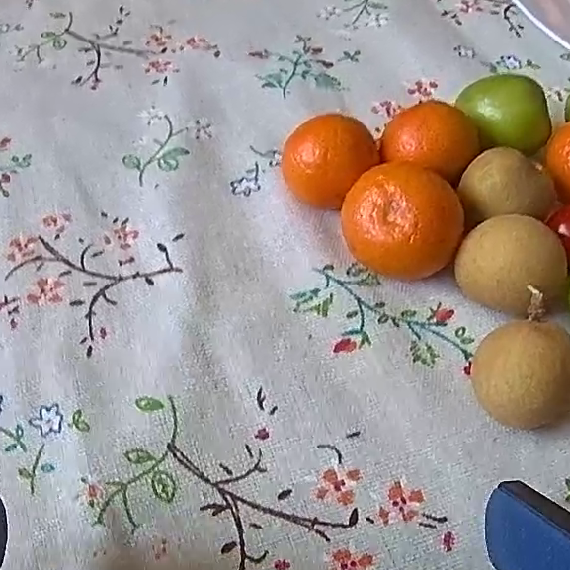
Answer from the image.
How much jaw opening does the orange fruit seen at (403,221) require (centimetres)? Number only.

3

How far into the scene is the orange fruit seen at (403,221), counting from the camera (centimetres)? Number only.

19

